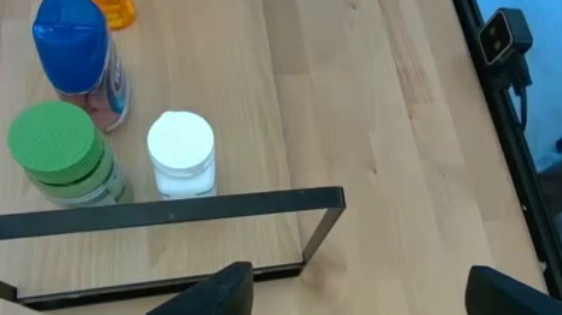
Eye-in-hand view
Any idea how wide the ribbed cap @ (x=57, y=146) is in meters? Use a full sentence.

Measured across, the ribbed cap @ (x=57, y=146) comes to 0.043 metres.

From the blue-capped bottle @ (x=76, y=47), how far is the ribbed cap @ (x=57, y=146) in meters? Use a full sentence.

The distance from the blue-capped bottle @ (x=76, y=47) to the ribbed cap @ (x=57, y=146) is 0.072 metres.

